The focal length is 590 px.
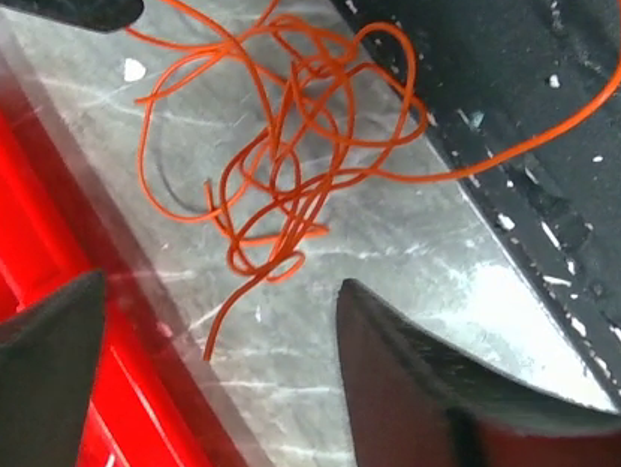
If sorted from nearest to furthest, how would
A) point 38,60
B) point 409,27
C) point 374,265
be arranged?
point 409,27 < point 374,265 < point 38,60

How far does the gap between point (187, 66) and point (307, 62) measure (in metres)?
0.045

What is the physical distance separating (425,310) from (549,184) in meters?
0.056

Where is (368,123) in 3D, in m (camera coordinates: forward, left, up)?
(0.189, -0.018, 0.035)

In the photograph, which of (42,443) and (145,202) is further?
(145,202)

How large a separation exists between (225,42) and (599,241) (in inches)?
5.17

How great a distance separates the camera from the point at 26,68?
228 mm

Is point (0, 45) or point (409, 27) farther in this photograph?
point (0, 45)

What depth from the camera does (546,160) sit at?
17.5 cm

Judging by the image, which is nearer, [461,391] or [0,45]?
[461,391]

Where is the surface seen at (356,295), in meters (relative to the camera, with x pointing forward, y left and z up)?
(0.129, -0.010, -0.013)

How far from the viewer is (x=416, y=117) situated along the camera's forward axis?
18.4 cm

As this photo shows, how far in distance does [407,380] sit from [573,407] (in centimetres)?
2.1

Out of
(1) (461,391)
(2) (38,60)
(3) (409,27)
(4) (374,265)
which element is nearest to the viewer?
(1) (461,391)

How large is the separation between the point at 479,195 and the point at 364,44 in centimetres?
5.8

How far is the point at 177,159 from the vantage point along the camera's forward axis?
21.6 centimetres

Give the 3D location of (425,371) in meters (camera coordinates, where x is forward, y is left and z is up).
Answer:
(0.090, -0.017, -0.020)

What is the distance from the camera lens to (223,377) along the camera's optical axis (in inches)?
9.47

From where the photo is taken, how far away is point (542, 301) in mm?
188

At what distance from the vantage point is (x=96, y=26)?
0.134 m

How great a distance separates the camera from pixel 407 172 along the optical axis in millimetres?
190

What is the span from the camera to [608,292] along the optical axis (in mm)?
181

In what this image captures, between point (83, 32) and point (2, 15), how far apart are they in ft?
0.138
